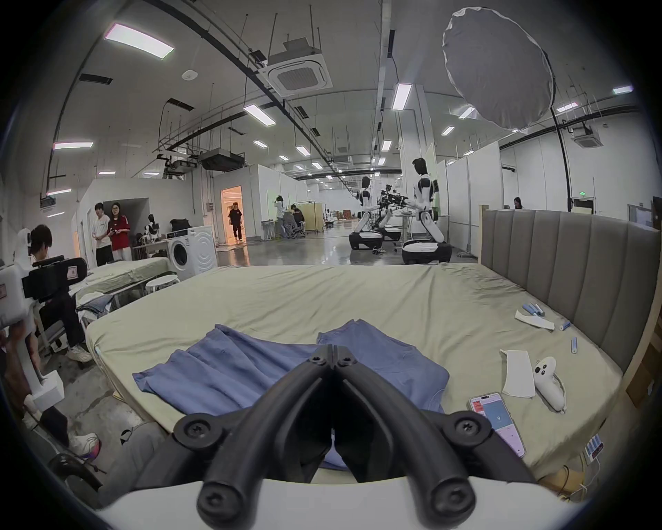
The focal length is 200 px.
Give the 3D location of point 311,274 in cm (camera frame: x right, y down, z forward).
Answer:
(-10.8, 5.1, 107.9)

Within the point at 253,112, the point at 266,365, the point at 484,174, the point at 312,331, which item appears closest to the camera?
the point at 266,365

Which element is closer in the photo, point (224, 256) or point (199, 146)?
point (224, 256)

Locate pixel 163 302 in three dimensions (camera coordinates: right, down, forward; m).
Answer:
(-0.860, 0.189, 0.754)

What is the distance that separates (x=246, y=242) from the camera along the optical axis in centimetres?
762.2

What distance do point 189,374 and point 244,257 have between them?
187.68 inches

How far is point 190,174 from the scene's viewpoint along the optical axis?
248.89 inches

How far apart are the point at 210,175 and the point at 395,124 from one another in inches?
306.29

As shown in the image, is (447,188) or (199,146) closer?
(447,188)

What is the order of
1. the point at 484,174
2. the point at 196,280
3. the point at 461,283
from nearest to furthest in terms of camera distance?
the point at 461,283, the point at 196,280, the point at 484,174

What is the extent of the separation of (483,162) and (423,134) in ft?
13.051

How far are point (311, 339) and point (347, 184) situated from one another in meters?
8.077

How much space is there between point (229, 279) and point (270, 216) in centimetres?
711.7

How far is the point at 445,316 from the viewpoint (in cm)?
53.1

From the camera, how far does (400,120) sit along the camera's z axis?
505.9cm

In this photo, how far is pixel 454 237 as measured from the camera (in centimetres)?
359.8

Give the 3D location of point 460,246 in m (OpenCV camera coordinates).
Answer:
(2.575, -0.372, 3.347)

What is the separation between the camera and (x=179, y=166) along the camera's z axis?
5.201 metres

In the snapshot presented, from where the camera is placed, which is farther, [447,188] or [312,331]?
[447,188]

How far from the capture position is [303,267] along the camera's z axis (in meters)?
1.255

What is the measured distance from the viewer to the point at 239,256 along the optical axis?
4956mm

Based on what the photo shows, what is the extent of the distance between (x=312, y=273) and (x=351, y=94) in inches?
280.69

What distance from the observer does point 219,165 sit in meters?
6.045
